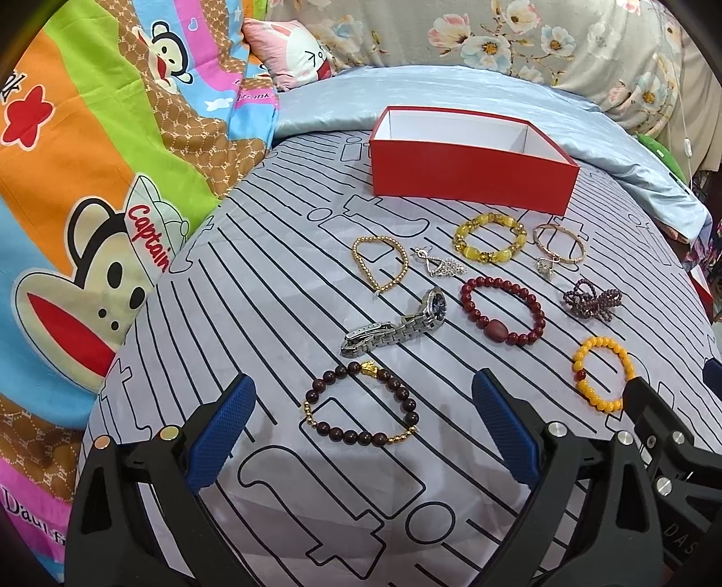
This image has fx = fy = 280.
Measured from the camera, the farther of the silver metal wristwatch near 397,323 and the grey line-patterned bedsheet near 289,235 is the grey line-patterned bedsheet.
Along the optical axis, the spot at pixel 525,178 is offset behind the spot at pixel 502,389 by 139 millimetres.
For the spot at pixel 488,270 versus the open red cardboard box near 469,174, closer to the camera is the spot at pixel 488,270.
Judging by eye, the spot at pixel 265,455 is 134 millimetres from the camera.
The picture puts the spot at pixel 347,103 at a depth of 486 millimetres.
